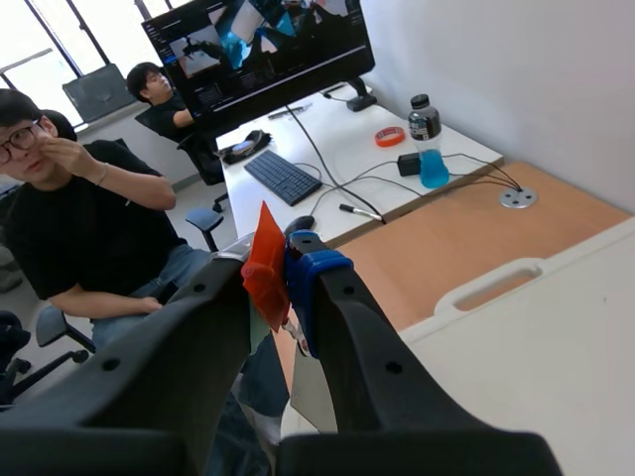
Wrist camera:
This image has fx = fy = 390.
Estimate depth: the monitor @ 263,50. The camera sees the monitor @ 263,50 at a depth of 114.6 centimetres.
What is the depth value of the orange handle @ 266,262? The orange handle @ 266,262 appears at a camera distance of 10.5 centimetres.
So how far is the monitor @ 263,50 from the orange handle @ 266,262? In the real scene, the monitor @ 263,50 and the orange handle @ 266,262 are separated by 119.2 centimetres, point to point.
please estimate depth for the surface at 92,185 From where the picture was taken, the surface at 92,185 is about 113.5 centimetres away.
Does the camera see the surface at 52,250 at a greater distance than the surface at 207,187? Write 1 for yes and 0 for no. 0
